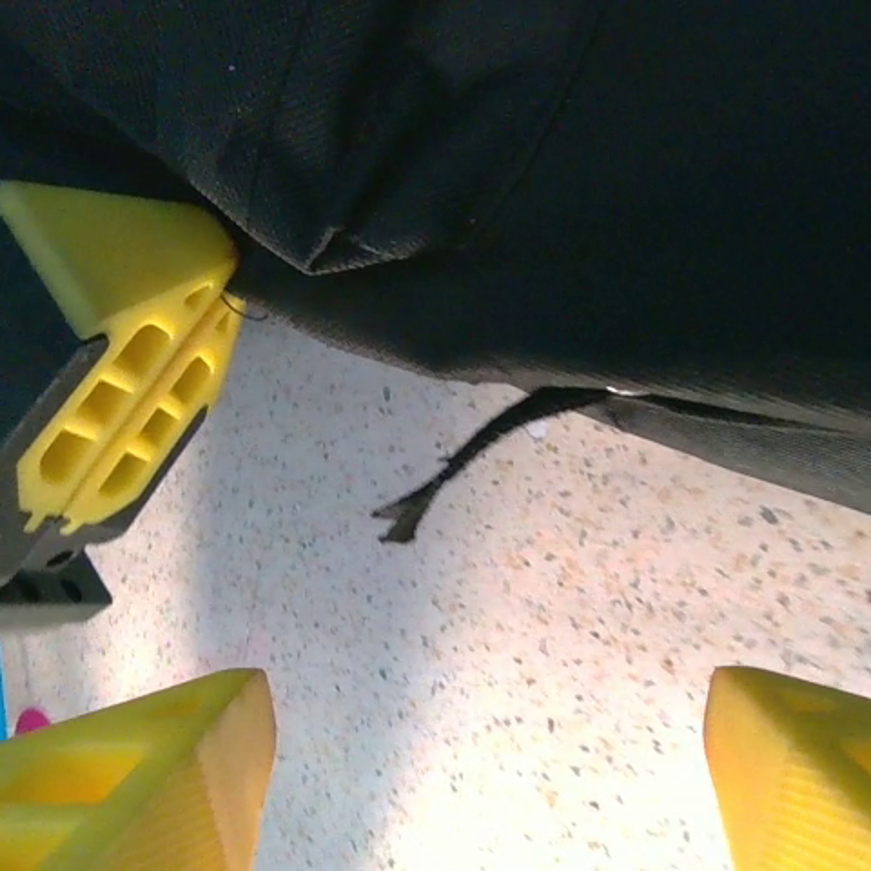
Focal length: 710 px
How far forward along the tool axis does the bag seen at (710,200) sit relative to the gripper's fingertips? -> It's 1.9 in.
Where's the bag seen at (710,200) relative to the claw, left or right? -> Right, as far as I can tell.
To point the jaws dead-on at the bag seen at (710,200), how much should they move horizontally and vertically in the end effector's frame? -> The gripper should go 1.4 in right and 2.3 in up.
